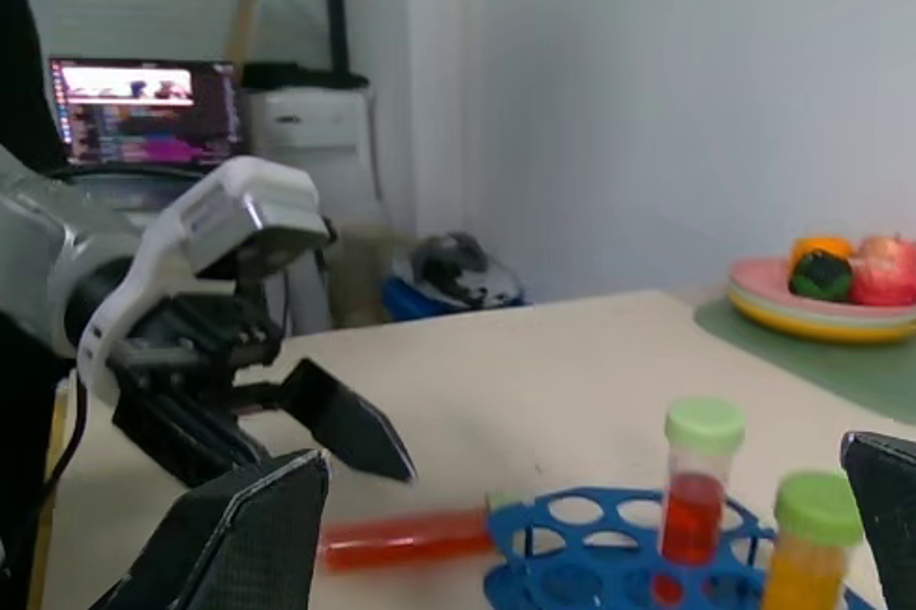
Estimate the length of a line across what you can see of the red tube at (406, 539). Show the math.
Physical size ≈ 2.7 cm
Opposite edges: (404, 517), (410, 565)
Size in the image = sqrt((410 - 404)^2 + (565 - 517)^2) = 48 px
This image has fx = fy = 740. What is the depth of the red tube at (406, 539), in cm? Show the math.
Depth = focal length * physical size / size in the image = 740 * 2.7 / 48 = 41.6 cm
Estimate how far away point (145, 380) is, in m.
0.277
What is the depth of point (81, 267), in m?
0.310
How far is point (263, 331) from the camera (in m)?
0.310
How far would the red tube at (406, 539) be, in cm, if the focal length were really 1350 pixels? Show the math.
Depth = focal length * physical size / size in the image = 1350 * 2.7 / 48 = 75.9 cm
